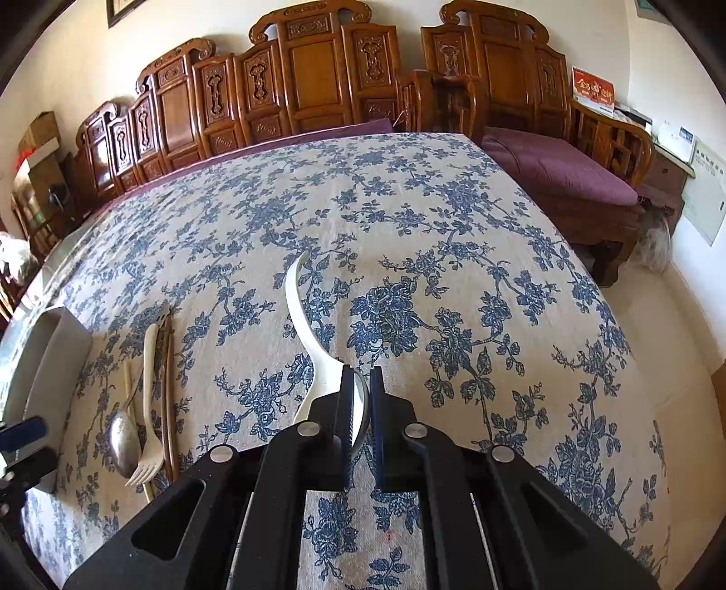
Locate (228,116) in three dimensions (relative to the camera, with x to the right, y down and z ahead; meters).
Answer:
(-0.586, -0.839, 0.925)

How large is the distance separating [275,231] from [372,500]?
0.26 m

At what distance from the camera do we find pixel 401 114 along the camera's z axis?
823 mm

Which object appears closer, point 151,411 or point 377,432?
point 377,432

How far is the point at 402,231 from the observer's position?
252mm

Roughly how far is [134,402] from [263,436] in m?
0.12

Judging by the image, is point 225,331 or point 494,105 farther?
point 494,105

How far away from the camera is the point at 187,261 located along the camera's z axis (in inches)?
10.49

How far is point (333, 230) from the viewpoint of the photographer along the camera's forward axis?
0.26 m

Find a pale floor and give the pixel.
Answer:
(679, 345)

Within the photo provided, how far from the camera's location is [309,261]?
0.779 feet

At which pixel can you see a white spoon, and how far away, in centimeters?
(303,326), 18.1 centimeters

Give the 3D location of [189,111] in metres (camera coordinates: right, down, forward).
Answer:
(-0.806, -0.916, 0.888)

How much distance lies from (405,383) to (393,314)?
0.05 meters

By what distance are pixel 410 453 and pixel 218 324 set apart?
183mm

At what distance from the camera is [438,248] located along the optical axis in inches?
9.10

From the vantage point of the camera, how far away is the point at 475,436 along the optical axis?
13.0 cm

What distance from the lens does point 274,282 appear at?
0.23 metres

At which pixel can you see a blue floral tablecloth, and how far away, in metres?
(408, 226), 0.254 metres

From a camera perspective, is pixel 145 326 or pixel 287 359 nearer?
pixel 287 359
